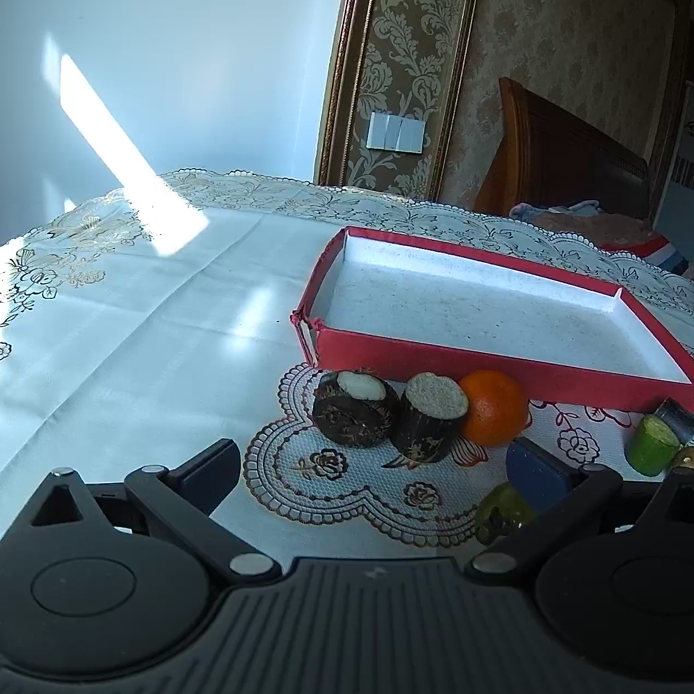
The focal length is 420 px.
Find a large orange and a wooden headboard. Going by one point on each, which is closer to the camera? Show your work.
Large orange: pixel (496, 418), depth ≈ 20.2 cm
Wooden headboard: pixel (552, 160), depth ≈ 126.7 cm
Depths: 20.2 < 126.7
Answer: large orange
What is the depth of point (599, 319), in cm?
39.0
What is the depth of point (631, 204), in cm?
196.4
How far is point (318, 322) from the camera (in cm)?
22.2
